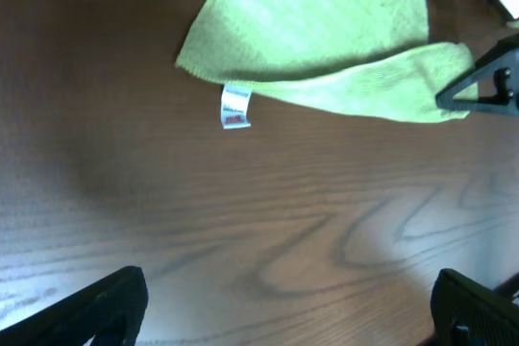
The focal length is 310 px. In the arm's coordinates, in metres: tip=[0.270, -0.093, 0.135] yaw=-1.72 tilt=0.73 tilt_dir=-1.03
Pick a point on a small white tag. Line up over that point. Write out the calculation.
Small white tag: pixel (237, 94)
Going straight down, the gripper lands at: (163, 217)
Gap right in the image: about 0.054 m
Gap up in the image: about 0.092 m
Image right, in the arm's axes = (cos(yaw), sin(yaw)) = (cos(-1.72), sin(-1.72)) = (-0.149, -0.989)
Image up, in the arm's axes = (-sin(yaw), cos(yaw)) = (0.989, -0.149)
Move = gap right * image right + gap up * image up = 0.054 * (-0.149, -0.989) + 0.092 * (0.989, -0.149) = (0.083, -0.067) m
Goal = tip + move = (0.270, -0.093) + (0.083, -0.067) = (0.353, -0.160) m
Distance to move = sqrt(0.083^2 + (-0.067)^2) = 0.107 m
Lined up already (within 0.02 m)? 0.107 >= 0.02, so no
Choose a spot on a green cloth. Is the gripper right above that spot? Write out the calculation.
Green cloth: pixel (323, 54)
Going straight down, the gripper lands at: (163, 217)
Gap right in the image: about 0.138 m
Gap up in the image: about 0.140 m
Image right, in the arm's axes = (cos(yaw), sin(yaw)) = (cos(-1.72), sin(-1.72)) = (-0.149, -0.989)
Image up, in the arm's axes = (-sin(yaw), cos(yaw)) = (0.989, -0.149)
Move = gap right * image right + gap up * image up = 0.138 * (-0.149, -0.989) + 0.140 * (0.989, -0.149) = (0.118, -0.157) m
Goal = tip + move = (0.270, -0.093) + (0.118, -0.157) = (0.388, -0.250) m
Distance to move = sqrt(0.118^2 + (-0.157)^2) = 0.196 m
Lined up (within 0.02 m)? 0.196 >= 0.02, so no
